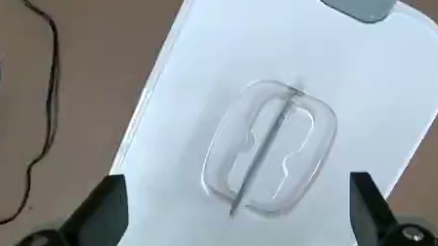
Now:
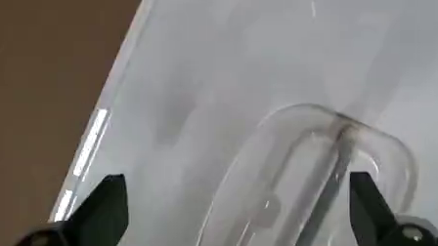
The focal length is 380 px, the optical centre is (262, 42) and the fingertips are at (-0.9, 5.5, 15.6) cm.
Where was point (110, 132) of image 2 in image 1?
[152, 104]
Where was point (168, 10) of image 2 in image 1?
[189, 30]
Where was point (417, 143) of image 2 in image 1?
[337, 105]
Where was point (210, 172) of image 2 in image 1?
[212, 122]
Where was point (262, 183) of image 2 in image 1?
[244, 125]
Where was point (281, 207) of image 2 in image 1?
[255, 140]
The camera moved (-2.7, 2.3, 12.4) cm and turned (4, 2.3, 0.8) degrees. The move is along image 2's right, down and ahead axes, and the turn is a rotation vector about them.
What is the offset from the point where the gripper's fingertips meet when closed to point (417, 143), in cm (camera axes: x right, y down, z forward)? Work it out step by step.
Same point in image 1: (337, 105)
Lens distortion: small
Without the rotation = (337, 105) rotated by (-4, -2.3, -0.8) degrees = (323, 131)
Disparity in x = 323 - 417 = -94 px
Pixels from centre = 323 - 262 = 61 px
Depth = (focal length * move right - pixels from centre * move ahead) / disparity = (380 * (-2.7) - 61 * 12.4) / (-94) = (-1026 - 756.4) / (-94) = -1782.4 / (-94) = 19.0 cm
Right of the camera = (x - centre x) * depth / focal length = (417 - 262) * 19.0 / 380 = 7.8 cm
Down from the camera = (y - centre y) * depth / focal length = (143 - 42) * 19.0 / 380 = 5.0 cm
Offset = (right, down, depth) - fingertips = (7.8, 5.0, 19.0) - (-0.9, 5.5, 15.6) = (8.7, -0.5, 3.4) cm
Between the fingers? no
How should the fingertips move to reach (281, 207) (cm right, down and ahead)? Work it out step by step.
Same point in image 1: (255, 140)
Lens distortion: small
Without the rotation = (255, 140) rotated by (-4, -2.3, -0.8) degrees = (241, 169)
Disparity in x = 241 - 281 = -40 px
Pixels from centre = 241 - 262 = -21 px
Depth = (focal length * move right - pixels from centre * move ahead) / disparity = (380 * (-2.7) - (-21) * 12.4) / (-40) = (-1026 - (-260.4)) / (-40) = -765.6 / (-40) = 19.1 cm
Right of the camera = (x - centre x) * depth / focal length = (281 - 262) * 19.1 / 380 = 1.0 cm
Down from the camera = (y - centre y) * depth / focal length = (207 - 42) * 19.1 / 380 = 8.3 cm
Offset = (right, down, depth) - fingertips = (1.0, 8.3, 19.1) - (-0.9, 5.5, 15.6) = (1.9, 2.8, 3.5) cm
Between the fingers? no
